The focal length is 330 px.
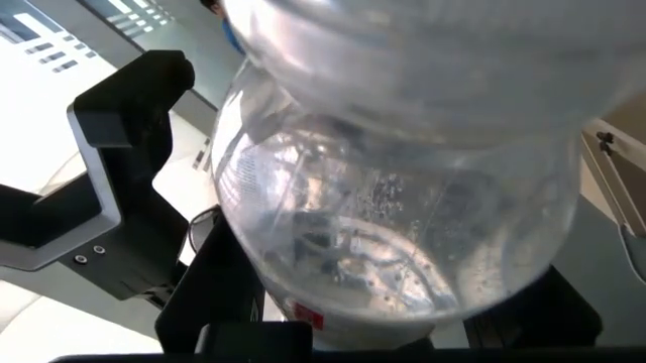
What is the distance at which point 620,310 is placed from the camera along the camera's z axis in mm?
978

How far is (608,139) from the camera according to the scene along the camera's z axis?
608 millimetres
